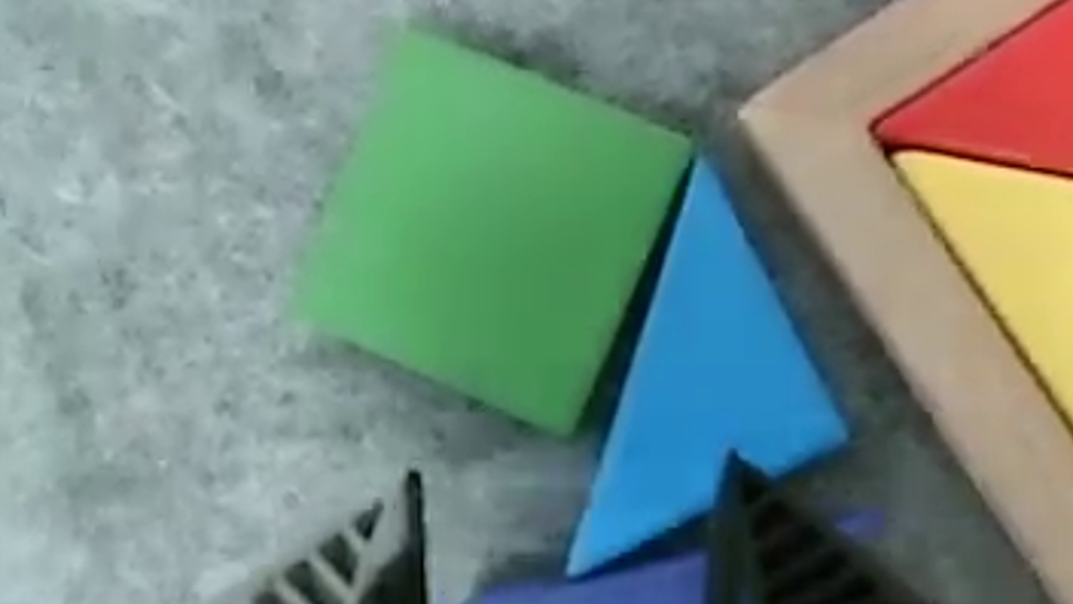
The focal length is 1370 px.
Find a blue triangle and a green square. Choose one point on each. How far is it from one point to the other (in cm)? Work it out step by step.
Blue triangle: at (723, 376), depth ≈ 15.0 cm
Green square: at (501, 199), depth ≈ 15.2 cm
Offset in the image plane ≈ 3.1 cm
Depth offset = 15.2 - 15.0 = 0.2 cm
Distance = √(offset in the image plane² + depth offset²) = √(3.1² + 0.2²) = 3.1 cm
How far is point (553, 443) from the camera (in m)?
0.16
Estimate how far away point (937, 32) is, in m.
0.15
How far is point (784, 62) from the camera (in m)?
0.16
